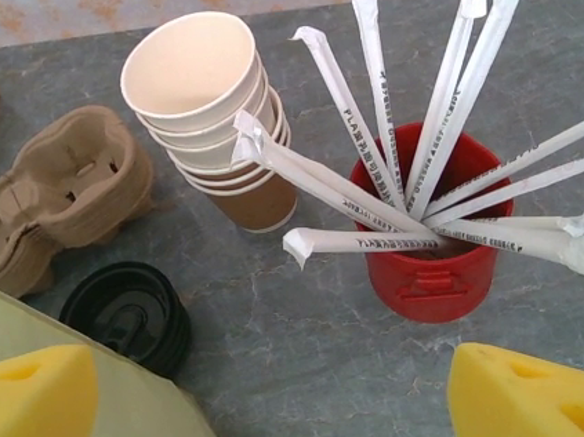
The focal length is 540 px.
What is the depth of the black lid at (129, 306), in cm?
41.3
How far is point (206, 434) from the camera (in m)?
0.353
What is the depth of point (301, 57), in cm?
56.8
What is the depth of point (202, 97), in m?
0.376
